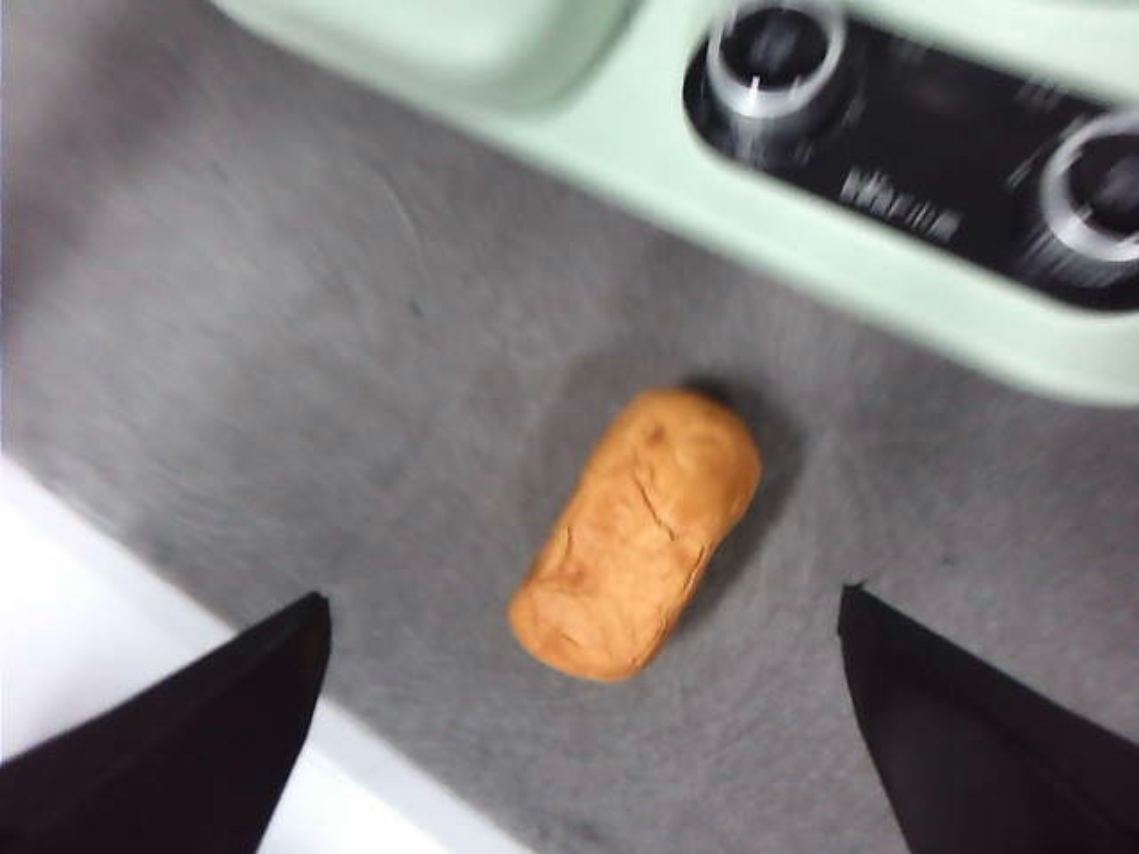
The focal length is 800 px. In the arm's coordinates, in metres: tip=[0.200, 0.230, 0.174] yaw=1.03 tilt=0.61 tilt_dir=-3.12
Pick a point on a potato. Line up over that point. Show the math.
Potato: at (636, 536)
Going straight down, the gripper lands at: (742, 574)
Gap right in the picture ≈ -0.022 m
Gap up in the picture ≈ 0.012 m
Picture right, in the arm's axes = (cos(yaw), sin(yaw)) = (cos(1.03), sin(1.03)) = (0.515, 0.857)
Picture up, in the arm's axes = (-sin(yaw), cos(yaw)) = (-0.857, 0.515)
Move = gap right · picture right + gap up · picture up = -0.022 · (0.515, 0.857) + 0.012 · (-0.857, 0.515) = (-0.022, -0.013) m
Goal = tip + move = (0.200, 0.230) + (-0.022, -0.013) = (0.178, 0.217) m
Distance to move = √((-0.022)² + (-0.013)²) = 0.026 m
Lined up before moving (within 0.02 m)? 0.026 ≥ 0.02, so no
